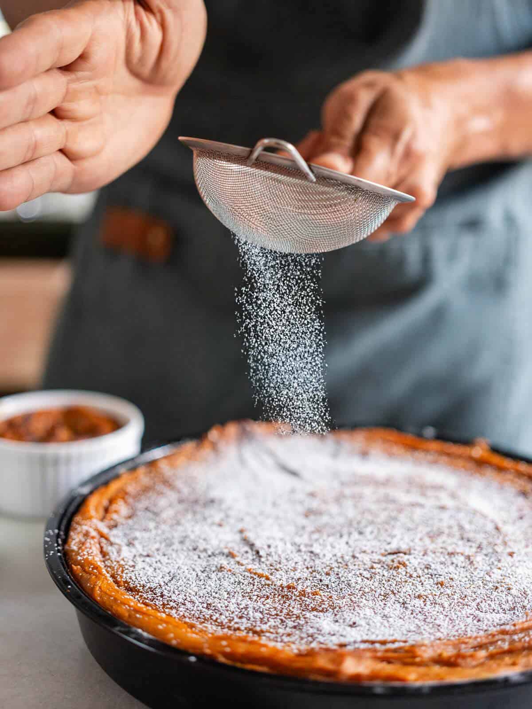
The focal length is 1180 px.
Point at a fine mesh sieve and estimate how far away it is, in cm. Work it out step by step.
Location: (288, 197)
Opposite edges: (194, 173), (381, 223)
Apparent size = √((381 − 194)² + (223 − 173)²) = 194 px
Actual size ≈ 8.2 cm
Depth = focal length × actual size / apparent size = 1180 × 8.2 / 194 = 49.9 cm
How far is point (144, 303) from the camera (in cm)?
74.4
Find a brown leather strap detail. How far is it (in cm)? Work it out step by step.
Location: (136, 234)
Opposite edges: (102, 221), (171, 247)
Apparent size = √((171 − 102)² + (247 − 221)²) = 74 px
Actual size ≈ 4.6 cm
Depth = focal length × actual size / apparent size = 1180 × 4.6 / 74 = 73.4 cm
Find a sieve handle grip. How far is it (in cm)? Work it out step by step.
Location: (282, 147)
Opposite edges: (256, 144), (315, 177)
Apparent size = √((315 − 256)² + (177 − 144)²) = 68 px
Actual size ≈ 2.7 cm
Depth = focal length × actual size / apparent size = 1180 × 2.7 / 68 = 46.9 cm
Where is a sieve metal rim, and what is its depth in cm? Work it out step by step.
Location: (294, 165)
Opposite edges: (179, 138), (415, 199)
Apparent size = √((415 − 179)² + (199 − 138)²) = 244 px
Actual size ≈ 9.9 cm
Depth = focal length × actual size / apparent size = 1180 × 9.9 / 244 = 47.9 cm
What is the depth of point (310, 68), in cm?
67.4
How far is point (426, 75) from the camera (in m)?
0.61
